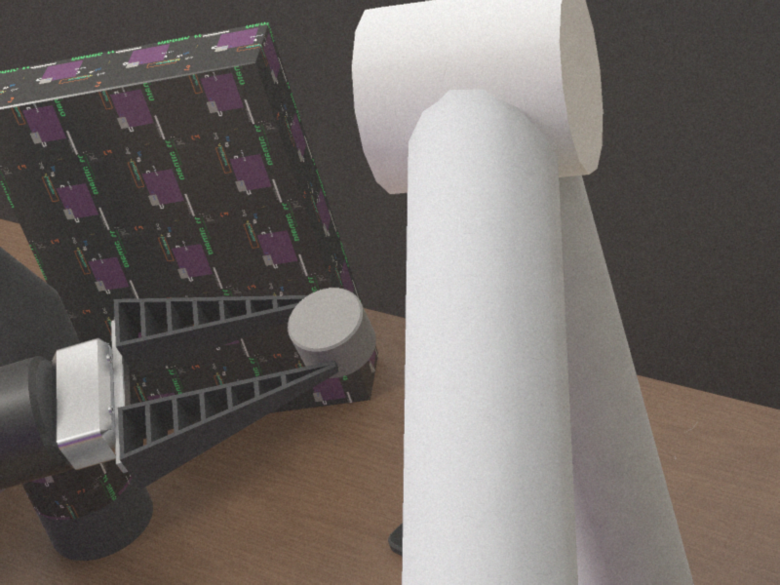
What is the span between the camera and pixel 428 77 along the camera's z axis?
53.5 cm

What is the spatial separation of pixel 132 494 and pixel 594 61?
2.403 ft

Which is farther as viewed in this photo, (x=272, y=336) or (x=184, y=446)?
(x=272, y=336)

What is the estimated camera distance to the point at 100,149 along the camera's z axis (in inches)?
46.66

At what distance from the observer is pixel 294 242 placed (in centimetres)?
121.5

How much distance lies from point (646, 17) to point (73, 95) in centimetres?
50.4

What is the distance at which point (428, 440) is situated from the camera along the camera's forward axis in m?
0.47

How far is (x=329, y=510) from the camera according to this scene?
1209 mm

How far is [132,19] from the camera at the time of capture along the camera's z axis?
1.85m

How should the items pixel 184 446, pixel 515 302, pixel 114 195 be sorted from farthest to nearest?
pixel 114 195
pixel 184 446
pixel 515 302

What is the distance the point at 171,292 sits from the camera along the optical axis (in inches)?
49.30

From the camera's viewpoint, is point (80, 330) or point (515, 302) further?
point (80, 330)

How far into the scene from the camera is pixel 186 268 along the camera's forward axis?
123.8 centimetres

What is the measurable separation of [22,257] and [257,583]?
531mm

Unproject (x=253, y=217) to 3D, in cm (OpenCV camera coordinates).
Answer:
(-9.3, -5.1, 120.6)

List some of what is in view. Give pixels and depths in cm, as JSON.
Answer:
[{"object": "box", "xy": [175, 195], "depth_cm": 120.1}]

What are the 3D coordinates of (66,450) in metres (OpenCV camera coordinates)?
(-0.165, 0.081, 0.908)

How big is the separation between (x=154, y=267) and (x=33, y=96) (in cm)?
14.9
